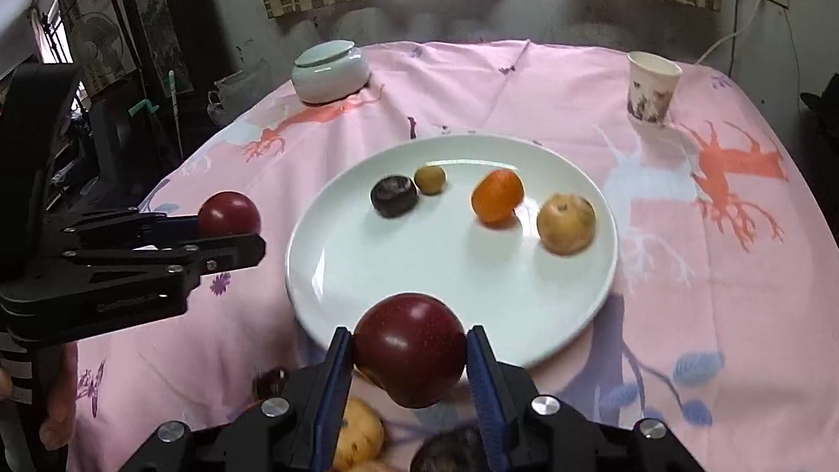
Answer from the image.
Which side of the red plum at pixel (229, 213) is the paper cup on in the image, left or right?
right
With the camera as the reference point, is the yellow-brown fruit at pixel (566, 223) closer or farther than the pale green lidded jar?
closer
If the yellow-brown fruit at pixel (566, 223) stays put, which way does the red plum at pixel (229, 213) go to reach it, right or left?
right
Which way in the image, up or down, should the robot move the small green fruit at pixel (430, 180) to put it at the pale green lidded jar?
up
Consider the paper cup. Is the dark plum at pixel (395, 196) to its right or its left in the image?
left
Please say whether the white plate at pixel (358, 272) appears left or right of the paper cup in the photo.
left
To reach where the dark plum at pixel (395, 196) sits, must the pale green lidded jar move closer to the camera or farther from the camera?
closer
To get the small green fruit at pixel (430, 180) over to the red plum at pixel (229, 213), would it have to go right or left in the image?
left
